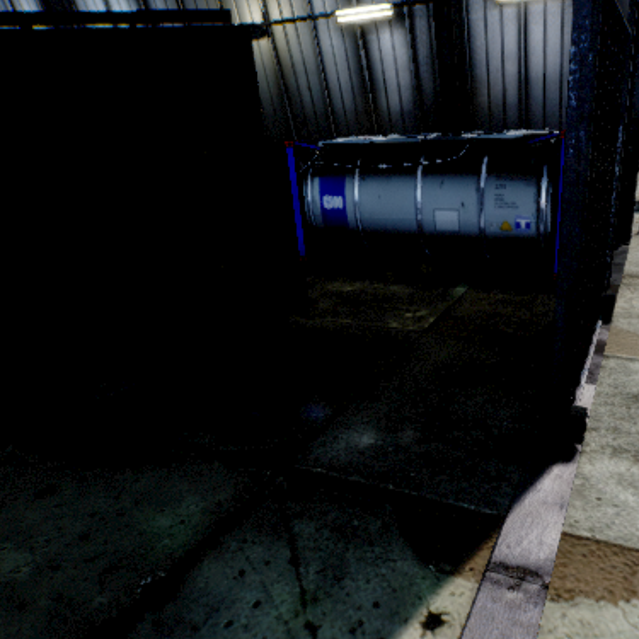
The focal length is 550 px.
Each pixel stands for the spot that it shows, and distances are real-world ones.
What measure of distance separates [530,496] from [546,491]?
174 mm

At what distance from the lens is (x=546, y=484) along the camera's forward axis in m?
4.97

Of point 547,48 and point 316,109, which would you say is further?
point 316,109

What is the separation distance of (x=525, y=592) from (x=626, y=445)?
8.13 feet

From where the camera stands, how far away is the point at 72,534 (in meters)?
5.40

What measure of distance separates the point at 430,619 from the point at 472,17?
13831 millimetres

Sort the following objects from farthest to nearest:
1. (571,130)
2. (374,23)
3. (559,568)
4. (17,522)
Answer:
(374,23), (17,522), (571,130), (559,568)

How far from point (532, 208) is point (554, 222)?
0.55m

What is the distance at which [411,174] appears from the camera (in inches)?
492

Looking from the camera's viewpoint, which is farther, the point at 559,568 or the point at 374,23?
the point at 374,23

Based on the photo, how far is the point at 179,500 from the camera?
5662 mm

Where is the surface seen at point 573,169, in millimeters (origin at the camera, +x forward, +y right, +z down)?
(4562, 2241, -1311)

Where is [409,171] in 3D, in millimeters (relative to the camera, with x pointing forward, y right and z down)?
(12542, 2158, -3390)

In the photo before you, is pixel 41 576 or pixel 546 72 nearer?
pixel 41 576

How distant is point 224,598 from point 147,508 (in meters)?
1.58

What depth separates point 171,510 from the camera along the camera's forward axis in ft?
18.1

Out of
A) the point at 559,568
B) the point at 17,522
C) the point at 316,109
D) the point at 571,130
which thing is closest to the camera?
the point at 559,568

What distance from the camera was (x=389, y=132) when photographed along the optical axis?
16060 millimetres

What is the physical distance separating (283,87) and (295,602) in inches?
621

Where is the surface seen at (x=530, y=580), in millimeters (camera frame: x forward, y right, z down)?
(3957, 1650, 2032)

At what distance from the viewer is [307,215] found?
14.4m

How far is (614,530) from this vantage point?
435 cm

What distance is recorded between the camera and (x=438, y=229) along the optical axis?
12506 millimetres
